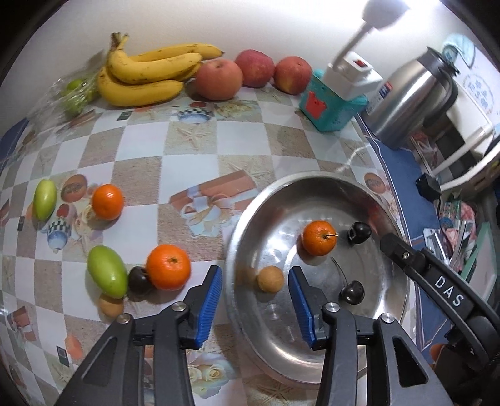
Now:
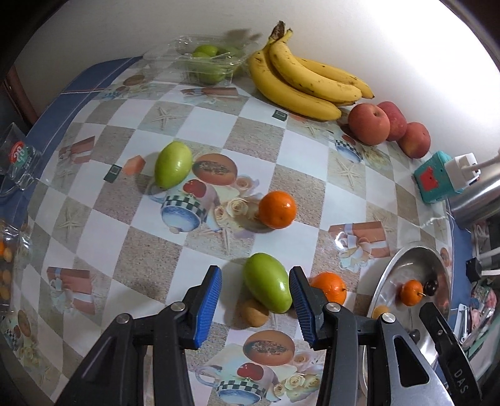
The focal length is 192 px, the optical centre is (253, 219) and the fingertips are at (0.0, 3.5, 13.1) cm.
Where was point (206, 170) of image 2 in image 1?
[68, 192]
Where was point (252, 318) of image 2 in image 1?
[103, 308]
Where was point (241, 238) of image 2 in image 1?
[94, 239]
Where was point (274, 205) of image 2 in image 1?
[97, 198]
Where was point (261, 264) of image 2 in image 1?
[92, 258]
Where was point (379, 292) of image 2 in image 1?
[242, 252]
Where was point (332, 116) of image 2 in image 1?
[172, 91]
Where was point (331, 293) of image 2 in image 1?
[157, 269]
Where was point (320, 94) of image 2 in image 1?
[154, 78]
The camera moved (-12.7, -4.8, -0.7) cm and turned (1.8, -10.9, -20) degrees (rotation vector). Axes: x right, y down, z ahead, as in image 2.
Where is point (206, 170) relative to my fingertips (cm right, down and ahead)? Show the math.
Match in image 1: (68, 192)
Lens distortion: too large to triangulate
Depth by eye ≈ 20.9 cm
Right of the camera ≈ -5.4 cm
Down from the camera ≈ -5.7 cm
From the fingertips = (right, down, depth) - fingertips = (-5.4, -5.7, 20.9) - (0.0, 3.5, 13.1) = (-5.4, -9.2, 7.8) cm
Between the fingers? no
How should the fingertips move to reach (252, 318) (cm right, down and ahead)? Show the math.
Match in image 1: (103, 308)
Lens distortion: too large to triangulate
Depth by eye ≈ 15.0 cm
Right of the camera ≈ -0.1 cm
Down from the camera ≈ 8.5 cm
From the fingertips = (right, down, depth) - fingertips = (-0.1, 8.5, 15.0) - (0.0, 3.5, 13.1) = (-0.1, 5.0, 1.9) cm
Between the fingers? no
